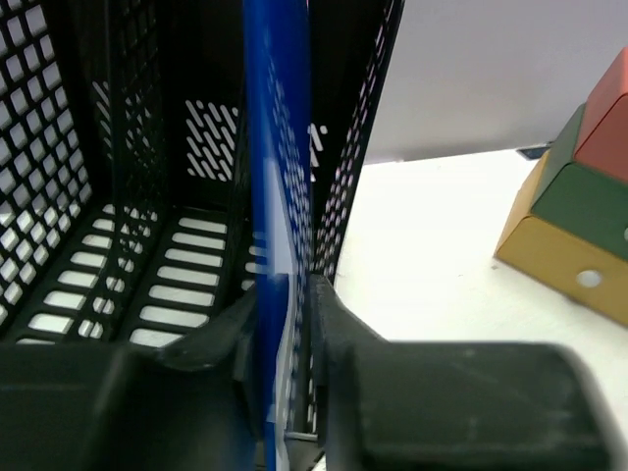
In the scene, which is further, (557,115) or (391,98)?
(557,115)

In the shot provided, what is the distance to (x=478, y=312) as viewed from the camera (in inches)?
16.38

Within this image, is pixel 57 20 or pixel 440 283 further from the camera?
pixel 440 283

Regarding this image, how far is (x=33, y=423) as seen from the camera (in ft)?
0.099

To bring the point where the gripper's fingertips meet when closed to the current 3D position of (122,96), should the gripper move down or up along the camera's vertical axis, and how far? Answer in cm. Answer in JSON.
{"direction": "up", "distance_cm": 11.6}

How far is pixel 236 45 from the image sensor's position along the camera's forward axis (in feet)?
0.985

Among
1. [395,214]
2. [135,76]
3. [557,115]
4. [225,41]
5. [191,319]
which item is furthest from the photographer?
[557,115]

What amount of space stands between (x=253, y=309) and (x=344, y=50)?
9.54 inches

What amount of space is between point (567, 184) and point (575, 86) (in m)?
0.426

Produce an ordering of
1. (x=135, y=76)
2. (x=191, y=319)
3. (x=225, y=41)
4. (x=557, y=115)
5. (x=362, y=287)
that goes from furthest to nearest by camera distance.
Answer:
(x=557, y=115) > (x=362, y=287) > (x=191, y=319) > (x=225, y=41) > (x=135, y=76)

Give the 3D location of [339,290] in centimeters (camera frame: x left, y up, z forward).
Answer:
(-3.4, -5.4, 40.3)

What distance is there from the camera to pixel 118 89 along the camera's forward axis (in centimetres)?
26.0

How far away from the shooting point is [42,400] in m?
0.031

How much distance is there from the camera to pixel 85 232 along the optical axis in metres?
0.388

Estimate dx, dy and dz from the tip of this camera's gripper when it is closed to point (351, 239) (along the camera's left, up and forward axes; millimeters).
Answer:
(-59, 16, 312)

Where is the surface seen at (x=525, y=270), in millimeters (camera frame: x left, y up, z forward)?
(-270, -38, 472)

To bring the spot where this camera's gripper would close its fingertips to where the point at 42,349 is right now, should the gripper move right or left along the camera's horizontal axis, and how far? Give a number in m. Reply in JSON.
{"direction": "left", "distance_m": 0.018}

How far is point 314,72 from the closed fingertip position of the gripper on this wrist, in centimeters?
20.8

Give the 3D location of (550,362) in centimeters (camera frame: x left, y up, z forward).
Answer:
(-2.1, -1.1, 3.3)

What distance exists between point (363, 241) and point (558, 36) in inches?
17.92

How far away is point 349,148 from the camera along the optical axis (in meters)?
0.287

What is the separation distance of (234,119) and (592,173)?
353mm

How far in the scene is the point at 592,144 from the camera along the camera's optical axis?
364 mm

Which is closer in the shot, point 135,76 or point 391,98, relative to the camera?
point 135,76

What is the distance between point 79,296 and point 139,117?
0.550 ft

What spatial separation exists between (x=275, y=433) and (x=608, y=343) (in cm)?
46.2

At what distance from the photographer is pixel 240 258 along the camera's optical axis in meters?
0.399
